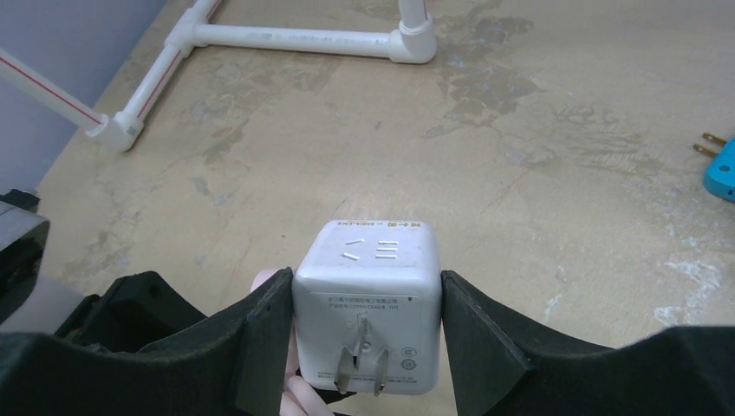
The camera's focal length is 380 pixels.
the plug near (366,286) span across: 5.3 cm
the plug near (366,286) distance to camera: 13.2 cm
